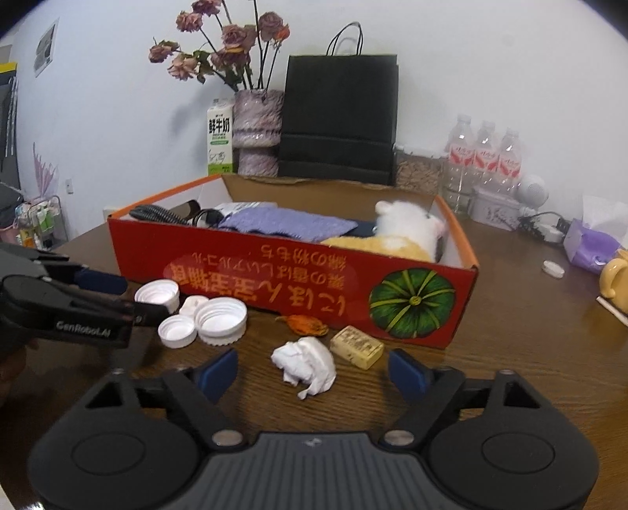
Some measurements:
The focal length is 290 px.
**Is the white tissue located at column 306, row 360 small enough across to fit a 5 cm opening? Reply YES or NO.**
YES

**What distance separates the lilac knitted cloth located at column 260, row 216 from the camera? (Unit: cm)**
I'd estimate 25.6 cm.

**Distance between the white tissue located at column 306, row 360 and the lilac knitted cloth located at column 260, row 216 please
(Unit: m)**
It's about 0.147 m.

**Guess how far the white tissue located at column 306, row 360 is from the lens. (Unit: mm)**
It's roughly 162 mm from the lens.

